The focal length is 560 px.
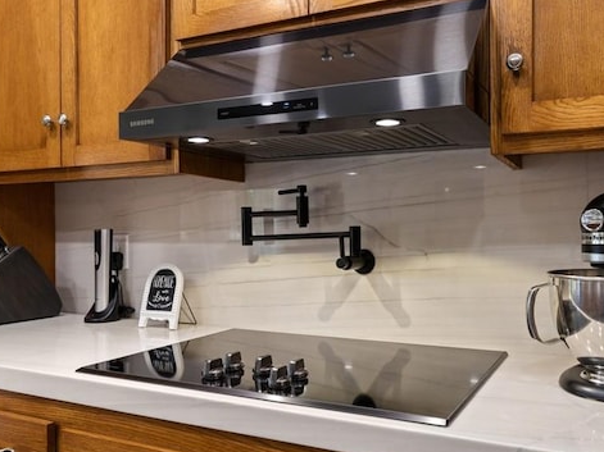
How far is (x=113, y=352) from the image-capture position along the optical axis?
4.40 ft

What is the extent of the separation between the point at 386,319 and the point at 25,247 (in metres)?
1.25

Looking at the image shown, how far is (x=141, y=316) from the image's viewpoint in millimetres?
1679

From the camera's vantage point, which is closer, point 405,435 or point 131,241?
point 405,435

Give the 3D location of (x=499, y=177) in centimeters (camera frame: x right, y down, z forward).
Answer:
(47, -12, 133)

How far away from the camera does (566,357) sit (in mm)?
1187

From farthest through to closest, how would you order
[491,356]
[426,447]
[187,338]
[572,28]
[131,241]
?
1. [131,241]
2. [187,338]
3. [491,356]
4. [572,28]
5. [426,447]

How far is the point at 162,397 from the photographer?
100cm

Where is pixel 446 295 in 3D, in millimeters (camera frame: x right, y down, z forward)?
(362, 173, 1374)

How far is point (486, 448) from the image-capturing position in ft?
2.40

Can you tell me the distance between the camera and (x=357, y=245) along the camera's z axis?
142 cm

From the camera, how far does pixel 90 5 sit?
1559 millimetres

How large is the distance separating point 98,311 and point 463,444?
135 centimetres

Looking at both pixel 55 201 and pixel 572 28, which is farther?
pixel 55 201

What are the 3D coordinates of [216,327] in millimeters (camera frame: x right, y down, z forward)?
(-256, 304, 1687)

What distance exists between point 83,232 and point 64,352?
75 centimetres

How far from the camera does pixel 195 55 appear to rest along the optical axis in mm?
1355

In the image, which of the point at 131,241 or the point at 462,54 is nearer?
the point at 462,54

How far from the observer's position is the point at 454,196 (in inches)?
54.2

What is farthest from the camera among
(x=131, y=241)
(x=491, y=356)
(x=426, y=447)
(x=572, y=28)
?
(x=131, y=241)

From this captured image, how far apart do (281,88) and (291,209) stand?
519mm

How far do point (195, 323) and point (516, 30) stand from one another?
1.22m

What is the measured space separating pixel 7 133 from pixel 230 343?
3.06 feet
